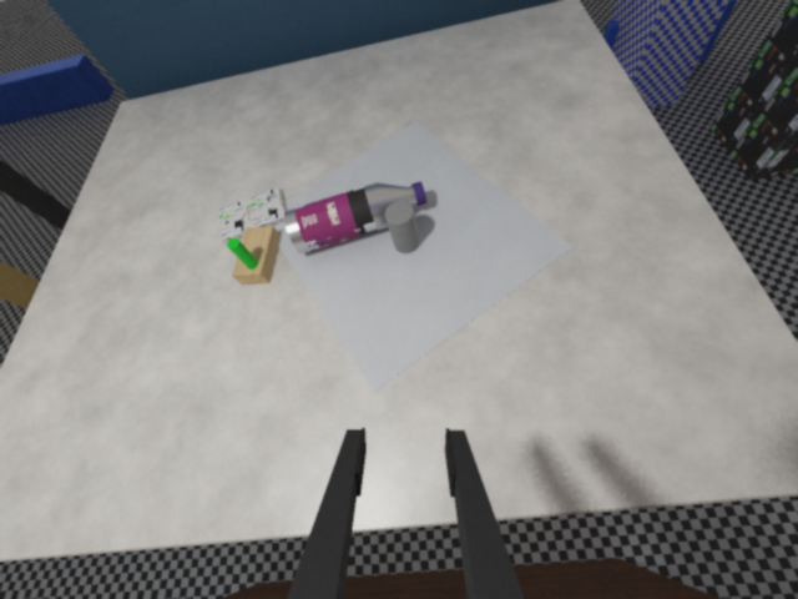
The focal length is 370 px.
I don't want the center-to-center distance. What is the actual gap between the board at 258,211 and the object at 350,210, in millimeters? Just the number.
34
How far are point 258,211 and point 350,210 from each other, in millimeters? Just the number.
184
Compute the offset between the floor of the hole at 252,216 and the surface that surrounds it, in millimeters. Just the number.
4
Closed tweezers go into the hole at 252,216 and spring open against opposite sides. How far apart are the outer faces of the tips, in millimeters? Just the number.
32
